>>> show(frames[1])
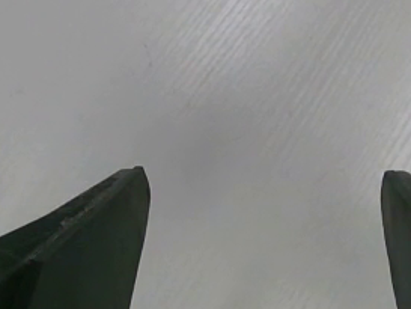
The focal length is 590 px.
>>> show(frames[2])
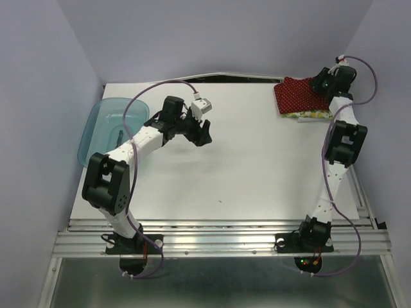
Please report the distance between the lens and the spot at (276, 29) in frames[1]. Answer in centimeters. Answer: Close to 28.5 cm.
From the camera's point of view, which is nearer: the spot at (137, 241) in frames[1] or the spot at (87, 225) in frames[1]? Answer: Going with the spot at (87, 225) in frames[1].
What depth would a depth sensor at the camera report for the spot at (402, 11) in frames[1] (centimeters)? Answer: That's 29.1 cm.
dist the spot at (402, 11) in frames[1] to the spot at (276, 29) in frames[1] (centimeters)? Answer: Straight line: 6.8 cm.
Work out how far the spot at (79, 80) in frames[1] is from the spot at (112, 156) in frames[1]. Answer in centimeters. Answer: Looks like 3.8 cm.
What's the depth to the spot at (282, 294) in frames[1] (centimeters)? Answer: Estimated at 28.1 cm.
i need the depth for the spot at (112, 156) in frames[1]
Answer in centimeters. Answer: Looks like 27.8 cm.
